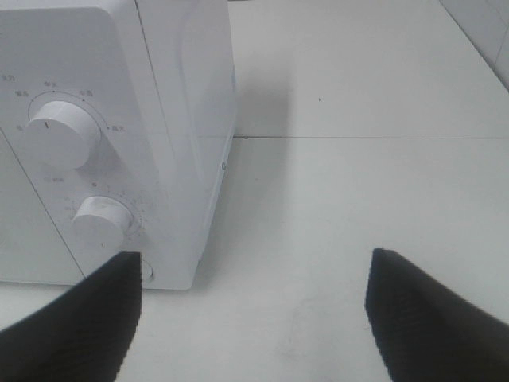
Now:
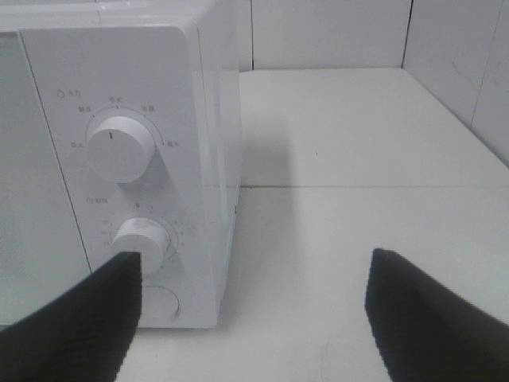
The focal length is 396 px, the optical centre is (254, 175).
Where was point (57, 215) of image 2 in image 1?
[20, 191]
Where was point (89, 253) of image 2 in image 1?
[58, 225]
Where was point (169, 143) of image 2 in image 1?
[113, 128]
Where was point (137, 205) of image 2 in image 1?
[94, 185]
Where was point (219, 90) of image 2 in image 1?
[184, 53]
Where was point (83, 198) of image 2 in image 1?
[41, 177]
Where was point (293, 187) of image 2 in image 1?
[289, 137]
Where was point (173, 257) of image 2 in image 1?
[139, 231]
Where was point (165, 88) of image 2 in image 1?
[98, 73]
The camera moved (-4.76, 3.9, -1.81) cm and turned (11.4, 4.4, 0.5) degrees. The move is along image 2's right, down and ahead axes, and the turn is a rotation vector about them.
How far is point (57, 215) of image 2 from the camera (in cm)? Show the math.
Same point in image 1: (20, 191)
Lens distortion: small
With the camera's turn undone = (20, 191) rotated by (-11.4, -4.4, -0.5) degrees = (-31, 277)
Shift in x = -31 - 57 = -88 px
Pixels from centre = -31 - 254 = -285 px
Depth = (focal length · move right - pixels from centre · move ahead) / shift = (396 · (-4.76) - (-285) · (-1.81)) / (-88) = (-1884.96 - 515.85) / (-88) = -2400.81 / (-88) = 27.3 cm
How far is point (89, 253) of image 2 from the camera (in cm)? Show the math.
Same point in image 1: (58, 225)
Lens distortion: small
With the camera's turn undone = (58, 225) rotated by (-11.4, -4.4, -0.5) degrees = (9, 314)
Shift in x = 9 - 89 = -80 px
Pixels from centre = 9 - 254 = -245 px
Depth = (focal length · move right - pixels from centre · move ahead) / shift = (396 · (-4.76) - (-245) · (-1.81)) / (-80) = (-1884.96 - 443.45) / (-80) = -2328.41 / (-80) = 29.1 cm
